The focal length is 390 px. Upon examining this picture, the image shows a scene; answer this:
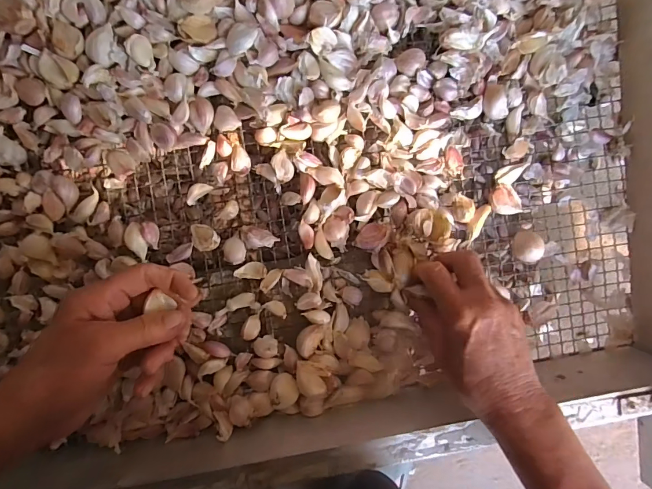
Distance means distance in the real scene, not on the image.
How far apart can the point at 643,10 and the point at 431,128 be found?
0.202 m

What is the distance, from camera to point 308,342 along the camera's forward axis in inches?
14.15

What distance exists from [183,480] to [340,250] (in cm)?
23.3

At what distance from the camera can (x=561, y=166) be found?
390 millimetres

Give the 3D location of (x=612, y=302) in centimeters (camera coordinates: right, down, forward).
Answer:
(29.6, 6.0, 40.0)

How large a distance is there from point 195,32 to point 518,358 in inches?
15.32

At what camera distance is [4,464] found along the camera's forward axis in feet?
0.774

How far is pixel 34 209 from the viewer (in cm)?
34.6

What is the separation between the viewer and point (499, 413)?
0.935 ft

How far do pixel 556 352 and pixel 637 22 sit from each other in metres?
0.320

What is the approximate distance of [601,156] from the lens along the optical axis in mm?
386

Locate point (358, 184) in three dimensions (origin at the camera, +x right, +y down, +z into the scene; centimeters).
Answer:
(3.2, -5.9, 38.0)

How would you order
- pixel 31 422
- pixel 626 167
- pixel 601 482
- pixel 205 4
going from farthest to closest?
pixel 626 167 → pixel 205 4 → pixel 601 482 → pixel 31 422

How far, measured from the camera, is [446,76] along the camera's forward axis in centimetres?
38.3

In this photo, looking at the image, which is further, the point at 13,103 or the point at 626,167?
the point at 626,167

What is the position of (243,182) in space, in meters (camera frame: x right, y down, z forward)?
(-0.081, -0.061, 0.380)

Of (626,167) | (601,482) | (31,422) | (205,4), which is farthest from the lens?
(626,167)

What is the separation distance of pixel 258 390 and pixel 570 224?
1.157 feet

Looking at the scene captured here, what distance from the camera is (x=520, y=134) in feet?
1.272

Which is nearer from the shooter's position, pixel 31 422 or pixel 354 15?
pixel 31 422

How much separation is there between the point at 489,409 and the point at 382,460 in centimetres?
9.6

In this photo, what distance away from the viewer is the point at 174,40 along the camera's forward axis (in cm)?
36.5

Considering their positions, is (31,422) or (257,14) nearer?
(31,422)
